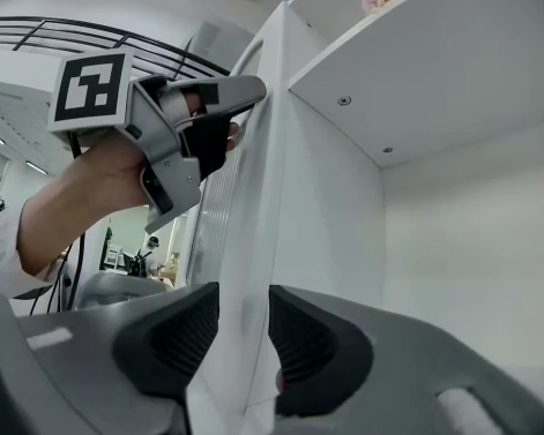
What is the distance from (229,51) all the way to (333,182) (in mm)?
4111

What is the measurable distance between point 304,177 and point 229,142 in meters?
0.094

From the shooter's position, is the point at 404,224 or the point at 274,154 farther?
the point at 404,224

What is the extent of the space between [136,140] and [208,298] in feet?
0.363

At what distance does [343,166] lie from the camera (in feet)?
0.662

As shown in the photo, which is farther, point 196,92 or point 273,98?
point 273,98

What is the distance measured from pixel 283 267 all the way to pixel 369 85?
19.2 cm

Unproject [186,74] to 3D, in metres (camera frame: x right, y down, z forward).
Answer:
(-1.083, -1.915, 1.705)

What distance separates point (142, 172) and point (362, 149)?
11.12 inches

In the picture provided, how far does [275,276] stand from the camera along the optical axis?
0.133 m

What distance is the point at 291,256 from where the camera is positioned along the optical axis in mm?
140

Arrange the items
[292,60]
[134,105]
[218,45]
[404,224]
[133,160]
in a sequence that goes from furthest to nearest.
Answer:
1. [218,45]
2. [404,224]
3. [292,60]
4. [133,160]
5. [134,105]

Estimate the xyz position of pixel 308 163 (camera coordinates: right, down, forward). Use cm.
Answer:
(3.6, -5.1, 16.2)

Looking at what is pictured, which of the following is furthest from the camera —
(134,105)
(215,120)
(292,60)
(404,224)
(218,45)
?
(218,45)

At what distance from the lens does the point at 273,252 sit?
0.134 meters

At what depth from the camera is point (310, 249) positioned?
6.03 inches

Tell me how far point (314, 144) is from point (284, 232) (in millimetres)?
99

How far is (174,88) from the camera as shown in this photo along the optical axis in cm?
10.1

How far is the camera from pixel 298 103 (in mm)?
165

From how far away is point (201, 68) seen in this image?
1.768 meters

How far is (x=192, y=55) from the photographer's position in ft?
5.272

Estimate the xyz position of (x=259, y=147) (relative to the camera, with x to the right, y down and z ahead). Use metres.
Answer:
(-0.011, -0.064, 0.150)
